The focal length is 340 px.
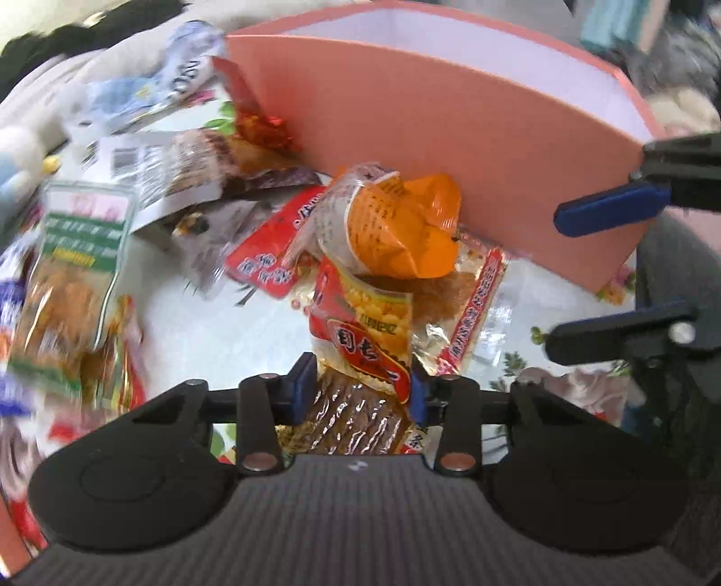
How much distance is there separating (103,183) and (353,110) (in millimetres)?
182

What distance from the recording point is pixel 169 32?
409 mm

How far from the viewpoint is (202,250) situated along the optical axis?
0.655 feet

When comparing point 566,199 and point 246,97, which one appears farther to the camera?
point 246,97

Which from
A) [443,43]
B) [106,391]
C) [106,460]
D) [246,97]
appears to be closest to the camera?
[106,460]

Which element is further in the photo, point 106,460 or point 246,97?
point 246,97

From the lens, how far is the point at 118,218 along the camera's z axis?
0.541 feet

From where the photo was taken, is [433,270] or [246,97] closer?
[433,270]

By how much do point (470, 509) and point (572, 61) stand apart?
1.608 ft

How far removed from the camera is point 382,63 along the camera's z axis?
0.178 metres

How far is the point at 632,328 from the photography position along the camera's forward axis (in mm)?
78

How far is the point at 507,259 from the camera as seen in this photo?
0.220 metres

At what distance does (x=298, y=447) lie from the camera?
0.145m

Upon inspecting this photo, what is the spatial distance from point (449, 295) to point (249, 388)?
0.444 feet

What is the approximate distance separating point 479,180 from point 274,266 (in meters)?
0.146

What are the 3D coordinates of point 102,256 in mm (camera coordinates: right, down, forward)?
(-158, -16, 162)

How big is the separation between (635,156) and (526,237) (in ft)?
0.335

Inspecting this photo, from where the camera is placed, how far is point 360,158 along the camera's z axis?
0.248m

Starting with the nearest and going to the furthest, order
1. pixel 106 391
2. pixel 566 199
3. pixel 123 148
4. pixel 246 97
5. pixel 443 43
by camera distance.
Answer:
1. pixel 106 391
2. pixel 566 199
3. pixel 123 148
4. pixel 246 97
5. pixel 443 43

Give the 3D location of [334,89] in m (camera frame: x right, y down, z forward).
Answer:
(-0.018, -0.136, 0.210)

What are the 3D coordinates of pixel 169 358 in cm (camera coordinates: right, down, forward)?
(-11.0, 4.4, 17.0)

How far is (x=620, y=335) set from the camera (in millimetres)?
81

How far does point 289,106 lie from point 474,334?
0.216 meters
